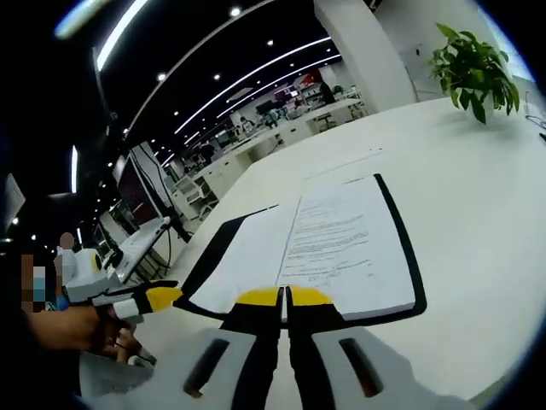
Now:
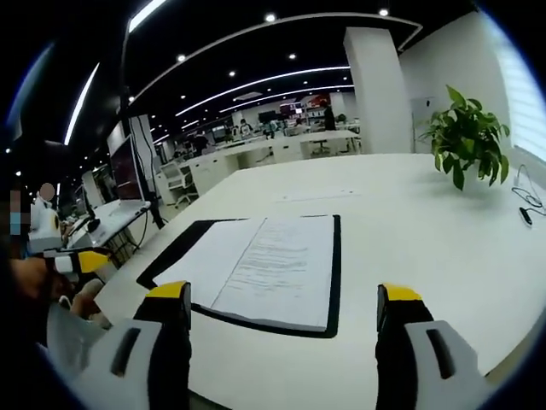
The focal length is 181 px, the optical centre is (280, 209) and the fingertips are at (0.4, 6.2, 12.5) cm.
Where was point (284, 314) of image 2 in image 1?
[362, 301]
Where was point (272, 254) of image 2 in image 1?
[322, 234]
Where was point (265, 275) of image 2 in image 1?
[322, 259]
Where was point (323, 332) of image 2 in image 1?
[412, 309]
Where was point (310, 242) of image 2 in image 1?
[362, 207]
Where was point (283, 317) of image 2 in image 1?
[362, 305]
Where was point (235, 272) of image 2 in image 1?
[284, 266]
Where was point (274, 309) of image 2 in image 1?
[347, 298]
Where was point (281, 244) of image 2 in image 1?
[328, 219]
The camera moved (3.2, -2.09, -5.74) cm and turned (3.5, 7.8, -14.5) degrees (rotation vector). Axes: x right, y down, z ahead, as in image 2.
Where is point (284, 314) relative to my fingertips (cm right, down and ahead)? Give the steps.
Match in image 1: (362, 301)
Lens distortion: too large to triangulate
Depth by eye ~ 22.4 cm
Right of the camera ~ 0.7 cm
Down from the camera ~ 14.8 cm
From the fingertips = (right, down, depth) - fingertips = (0.7, 14.8, 22.4) - (0.4, 6.2, 12.5) = (0.3, 8.6, 9.9) cm
Between the fingers? no
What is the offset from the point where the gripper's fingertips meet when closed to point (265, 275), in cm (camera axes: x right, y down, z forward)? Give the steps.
Match in image 1: (322, 259)
Lens distortion: too large to triangulate
Depth by eye ~ 30.5 cm
Right of the camera ~ -2.5 cm
Down from the camera ~ 11.7 cm
From the fingertips = (right, down, depth) - fingertips = (-2.5, 11.7, 30.5) - (0.4, 6.2, 12.5) = (-2.9, 5.5, 18.0) cm
Between the fingers? no
